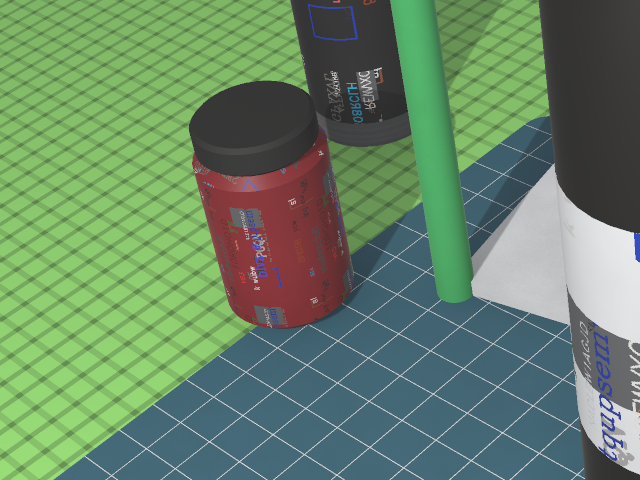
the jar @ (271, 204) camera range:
0.711 metres
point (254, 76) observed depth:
0.946 metres
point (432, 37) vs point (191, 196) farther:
Point (191, 196)
